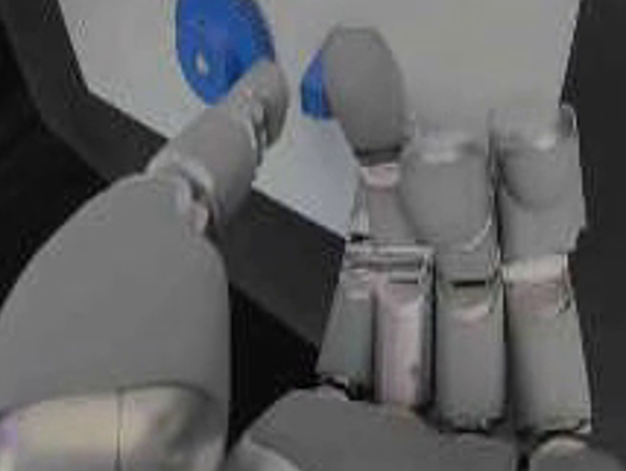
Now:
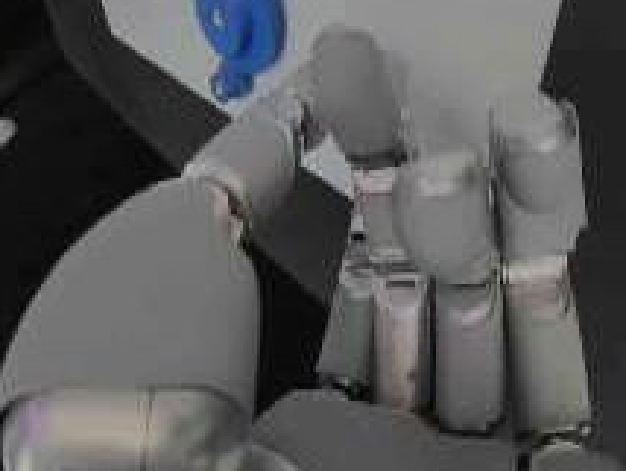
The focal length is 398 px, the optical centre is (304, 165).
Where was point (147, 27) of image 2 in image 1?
[126, 81]
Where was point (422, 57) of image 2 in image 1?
[428, 86]
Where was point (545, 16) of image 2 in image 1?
[560, 29]
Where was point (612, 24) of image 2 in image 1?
out of view
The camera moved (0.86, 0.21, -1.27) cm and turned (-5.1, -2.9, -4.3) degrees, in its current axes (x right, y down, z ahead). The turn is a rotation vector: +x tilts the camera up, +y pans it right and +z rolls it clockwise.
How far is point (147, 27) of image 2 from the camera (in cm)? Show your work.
Same point in image 1: (126, 81)
Lens distortion: too large to triangulate
Depth by eye ≈ 31.8 cm
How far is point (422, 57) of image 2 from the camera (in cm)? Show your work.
Same point in image 1: (428, 86)
Lens distortion: too large to triangulate
Depth by eye ≈ 14.9 cm
